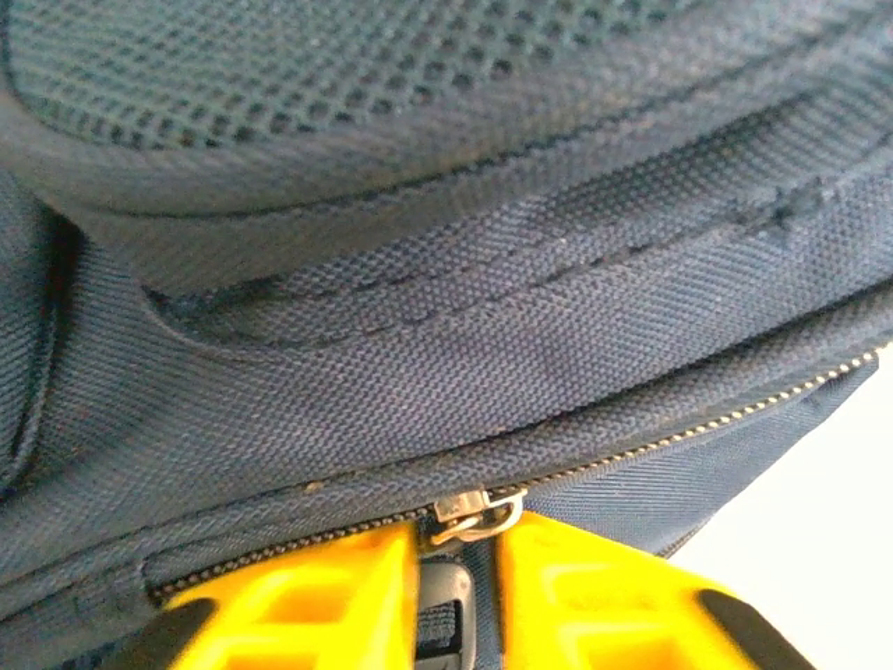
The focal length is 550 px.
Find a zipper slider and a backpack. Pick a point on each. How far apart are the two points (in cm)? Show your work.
Zipper slider: at (469, 517), depth ≈ 7.8 cm
Backpack: at (352, 327), depth ≈ 6.2 cm
Gap across the image ≈ 3.0 cm
Depth gap = 7.8 - 6.2 = 1.6 cm
Distance = √(gap across the image² + depth gap²) = √(3.0² + 1.6²) = 3.4 cm
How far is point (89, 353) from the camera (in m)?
0.07
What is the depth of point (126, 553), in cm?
7.2
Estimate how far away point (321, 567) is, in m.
0.07
